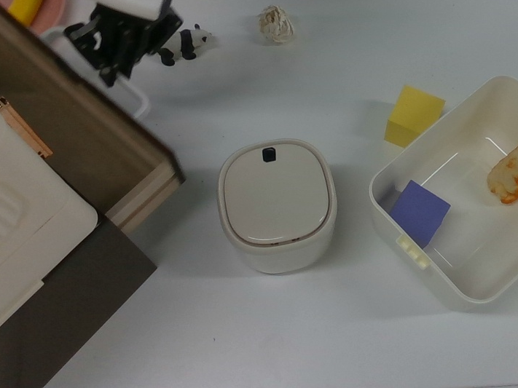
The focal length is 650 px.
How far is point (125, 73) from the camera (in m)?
0.77
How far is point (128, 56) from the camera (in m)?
0.75
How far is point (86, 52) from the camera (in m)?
0.68
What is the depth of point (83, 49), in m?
0.67
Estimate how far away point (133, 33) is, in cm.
70.8
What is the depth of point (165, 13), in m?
0.68
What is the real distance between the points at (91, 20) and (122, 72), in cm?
10.9
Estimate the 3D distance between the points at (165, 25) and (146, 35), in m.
0.03
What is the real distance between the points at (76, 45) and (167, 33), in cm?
11.2
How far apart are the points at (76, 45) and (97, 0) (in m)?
0.11
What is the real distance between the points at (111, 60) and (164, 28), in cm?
6.9
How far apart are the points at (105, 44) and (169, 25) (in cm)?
7.3
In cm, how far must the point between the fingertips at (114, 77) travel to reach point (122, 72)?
1.1
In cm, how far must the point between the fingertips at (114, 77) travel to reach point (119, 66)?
1.5
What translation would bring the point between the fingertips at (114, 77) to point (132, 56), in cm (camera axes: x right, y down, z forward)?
3.2, -2.2, -3.2
